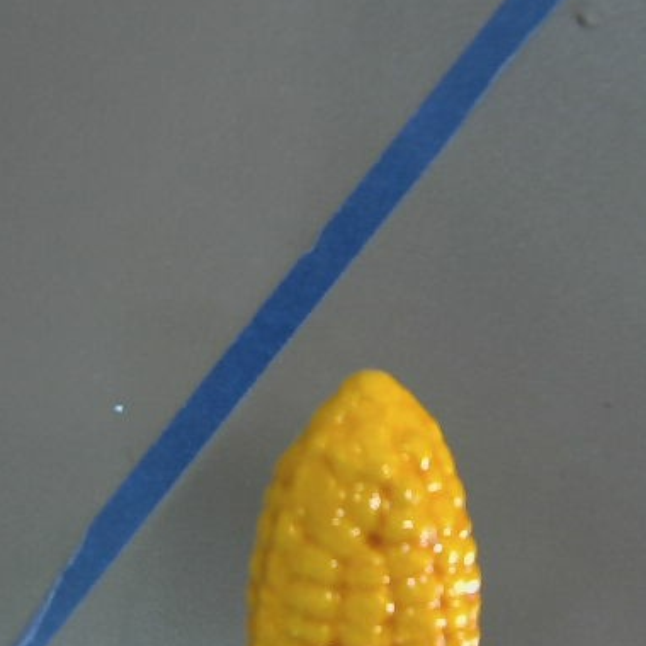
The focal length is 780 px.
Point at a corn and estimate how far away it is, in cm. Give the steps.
Pixel: (364, 572)
Edge pixels: (257, 538), (473, 541)
Size in pixels = sqrt((473 - 257)**2 + (541 - 538)**2) = 216 px
Physical size ~ 4.1 cm
Depth = focal length * physical size / size in pixels = 780 * 4.1 / 216 = 14.8 cm
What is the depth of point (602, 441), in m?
0.194
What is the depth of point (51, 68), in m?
0.199
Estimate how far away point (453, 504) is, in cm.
14.8
